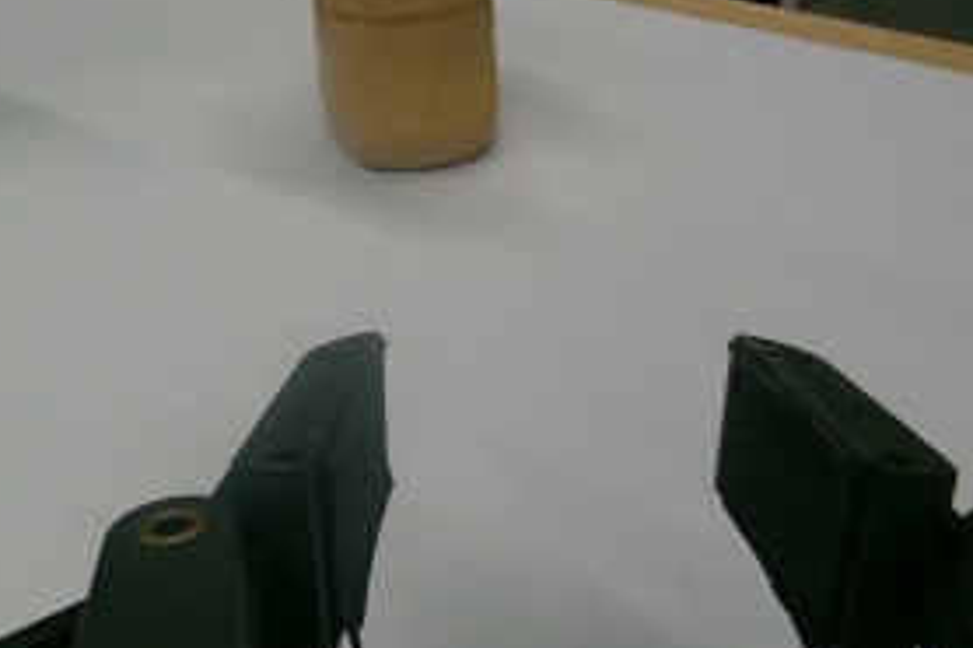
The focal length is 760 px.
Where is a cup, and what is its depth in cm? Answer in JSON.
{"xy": [404, 57], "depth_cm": 27.0}
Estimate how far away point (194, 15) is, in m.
0.41
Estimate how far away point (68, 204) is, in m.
0.29
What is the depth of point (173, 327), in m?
0.24
